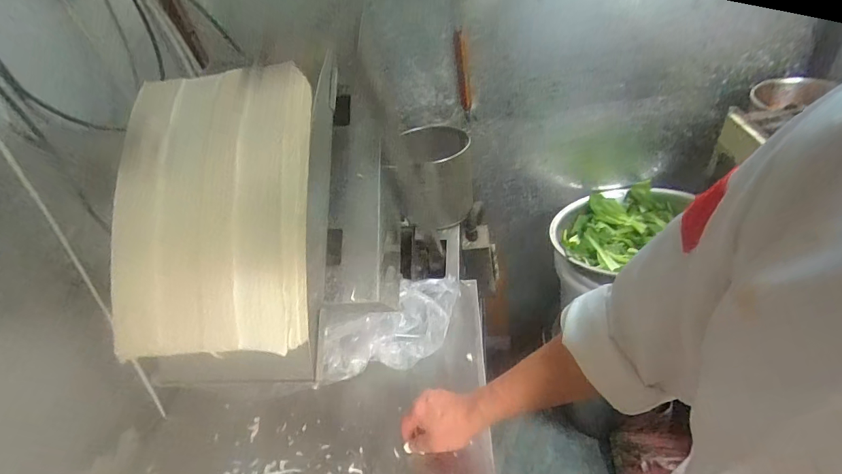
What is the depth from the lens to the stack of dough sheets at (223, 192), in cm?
47.0
